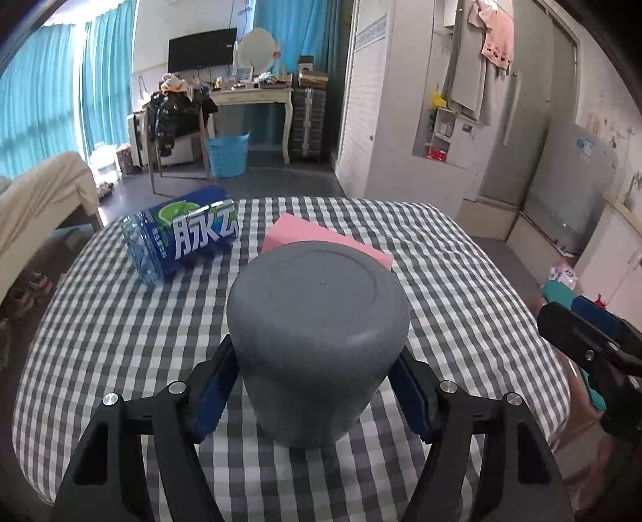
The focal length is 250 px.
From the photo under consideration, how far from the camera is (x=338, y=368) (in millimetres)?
65

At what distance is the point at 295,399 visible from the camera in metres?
0.07

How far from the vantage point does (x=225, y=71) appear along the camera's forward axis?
1.71m

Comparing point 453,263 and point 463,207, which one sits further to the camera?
point 463,207

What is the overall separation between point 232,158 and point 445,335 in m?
1.90

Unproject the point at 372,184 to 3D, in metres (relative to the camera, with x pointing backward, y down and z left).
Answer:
(-1.126, -0.442, -0.291)

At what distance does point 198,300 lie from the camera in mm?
203

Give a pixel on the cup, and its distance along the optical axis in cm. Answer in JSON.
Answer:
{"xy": [317, 345], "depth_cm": 6.4}

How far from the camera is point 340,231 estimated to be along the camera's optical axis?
0.981 ft

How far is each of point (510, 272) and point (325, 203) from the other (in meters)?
1.48

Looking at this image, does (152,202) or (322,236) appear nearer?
(322,236)

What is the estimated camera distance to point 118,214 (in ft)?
4.32

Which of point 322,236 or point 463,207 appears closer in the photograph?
point 322,236

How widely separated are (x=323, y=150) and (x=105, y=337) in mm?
2329

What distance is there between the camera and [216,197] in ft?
0.72

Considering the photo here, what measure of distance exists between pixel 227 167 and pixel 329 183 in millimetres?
805

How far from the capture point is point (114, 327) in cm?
16.7

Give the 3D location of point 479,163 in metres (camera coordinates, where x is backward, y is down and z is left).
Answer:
(-1.059, -0.635, -0.948)
